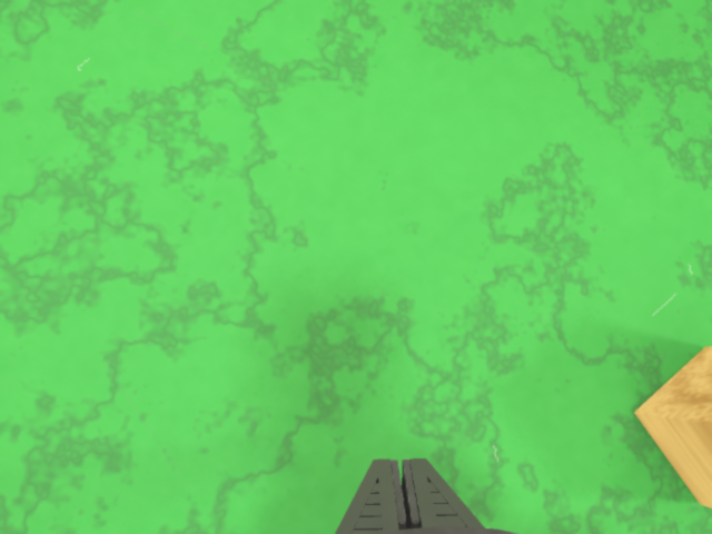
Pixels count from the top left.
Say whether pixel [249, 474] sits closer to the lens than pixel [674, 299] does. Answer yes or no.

Yes

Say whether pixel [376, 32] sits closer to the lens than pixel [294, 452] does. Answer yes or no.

No

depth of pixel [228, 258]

Approximately 144 mm

